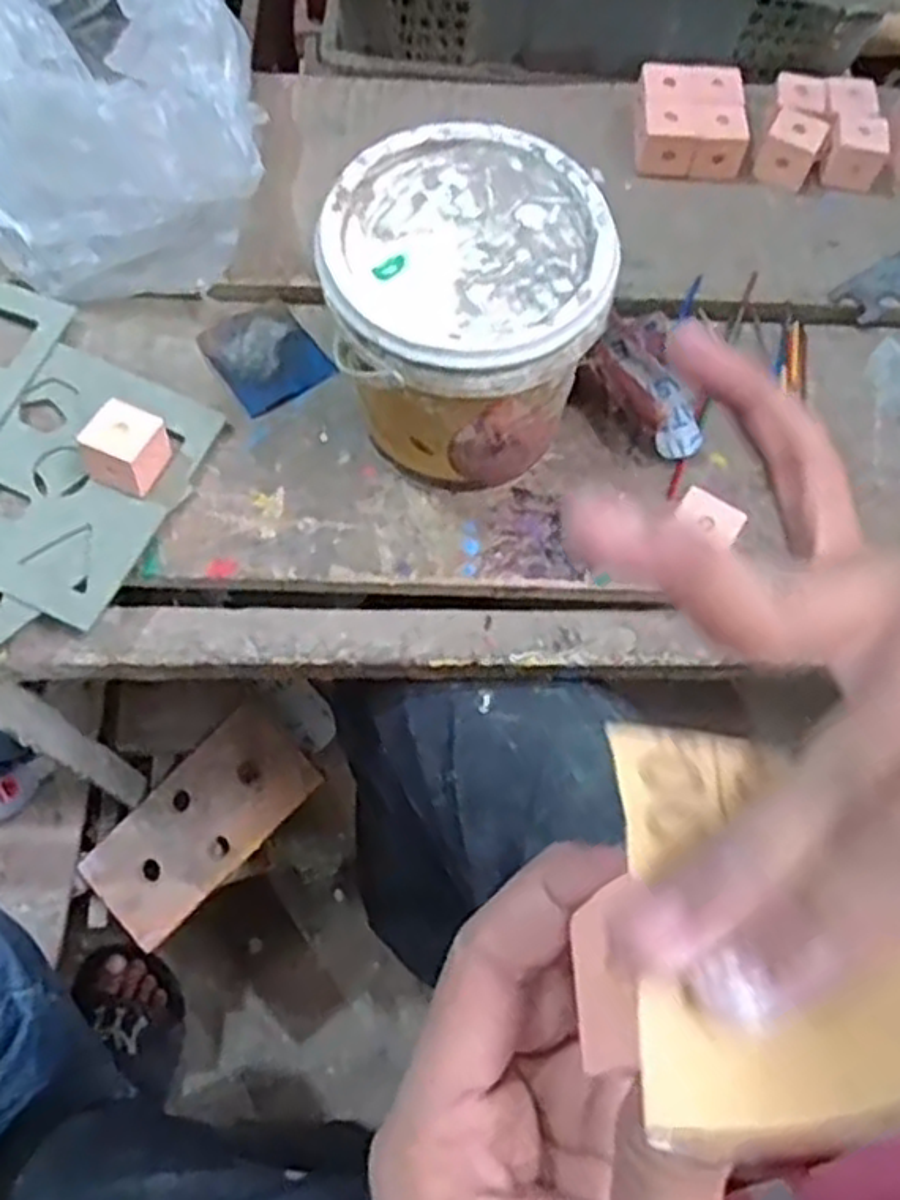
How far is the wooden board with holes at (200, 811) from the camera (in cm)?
73.1
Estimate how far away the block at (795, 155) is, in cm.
57.7
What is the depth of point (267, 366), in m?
0.518
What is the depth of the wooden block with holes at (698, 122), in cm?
58.0
